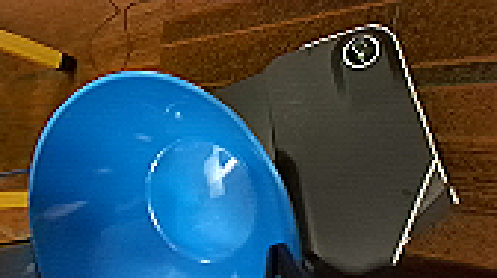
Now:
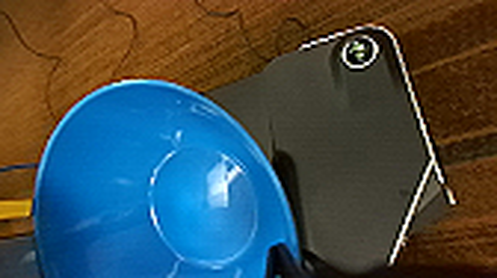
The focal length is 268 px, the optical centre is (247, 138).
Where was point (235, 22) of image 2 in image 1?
out of view
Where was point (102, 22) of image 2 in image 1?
out of view
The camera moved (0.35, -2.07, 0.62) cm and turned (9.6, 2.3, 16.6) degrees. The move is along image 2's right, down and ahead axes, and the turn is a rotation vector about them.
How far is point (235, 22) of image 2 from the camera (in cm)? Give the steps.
In image 1: out of view, so can't triangulate
Depth by eye ≈ 81.5 cm
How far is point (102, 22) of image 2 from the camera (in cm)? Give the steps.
In image 1: out of view, so can't triangulate
Depth by eye ≈ 99.1 cm
